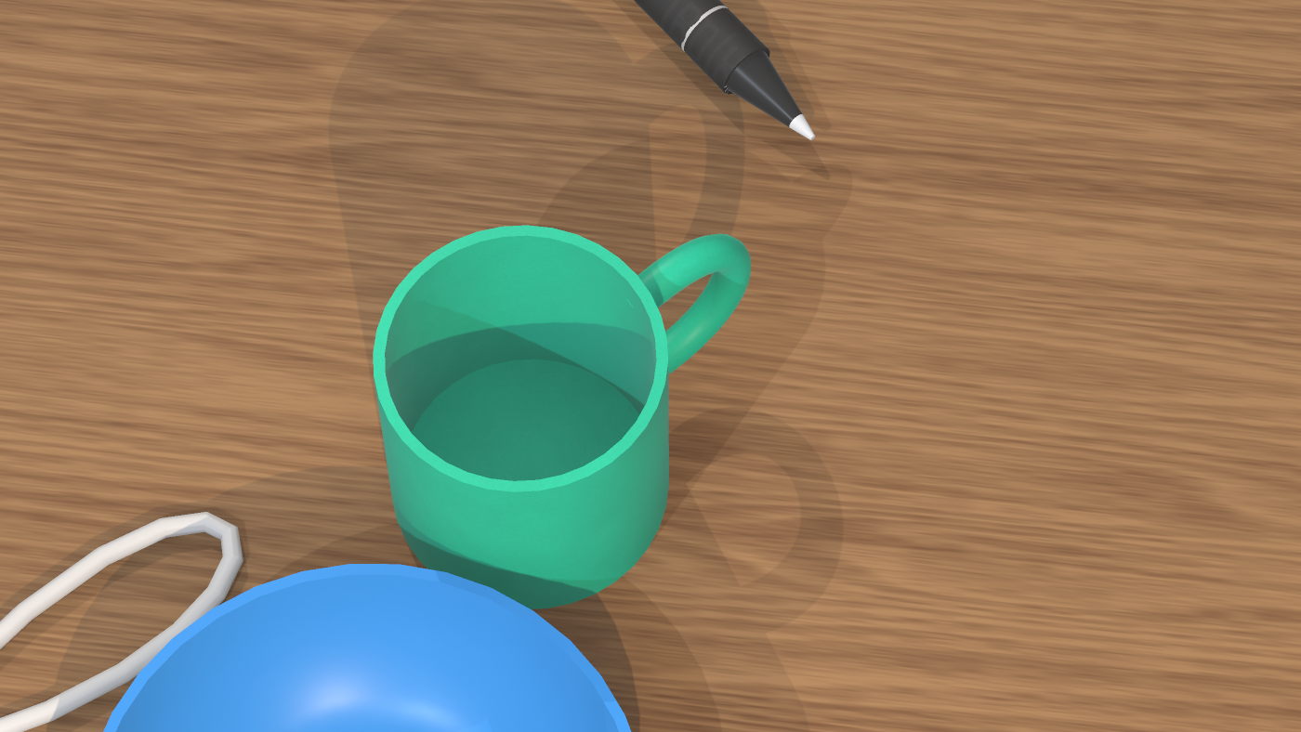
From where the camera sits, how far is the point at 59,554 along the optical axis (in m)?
1.167

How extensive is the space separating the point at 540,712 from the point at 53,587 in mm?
137

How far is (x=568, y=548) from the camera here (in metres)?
1.126

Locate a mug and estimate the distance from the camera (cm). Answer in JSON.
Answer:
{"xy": [539, 401], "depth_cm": 118.1}

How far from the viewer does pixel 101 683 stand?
1145mm

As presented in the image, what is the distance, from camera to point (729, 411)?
1184 mm

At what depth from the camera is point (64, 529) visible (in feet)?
3.839

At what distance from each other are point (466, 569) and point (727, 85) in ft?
0.544

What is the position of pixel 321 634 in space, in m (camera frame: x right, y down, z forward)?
(-0.086, 0.070, 1.133)

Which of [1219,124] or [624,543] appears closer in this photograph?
[624,543]

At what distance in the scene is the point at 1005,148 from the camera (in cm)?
121.8

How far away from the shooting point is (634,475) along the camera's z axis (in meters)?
1.112

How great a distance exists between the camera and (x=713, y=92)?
1226mm

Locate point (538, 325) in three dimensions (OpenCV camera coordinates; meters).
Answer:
(-0.030, -0.011, 1.167)

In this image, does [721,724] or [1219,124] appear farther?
[1219,124]

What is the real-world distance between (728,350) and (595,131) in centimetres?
7.7

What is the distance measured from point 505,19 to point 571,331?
11.5 centimetres
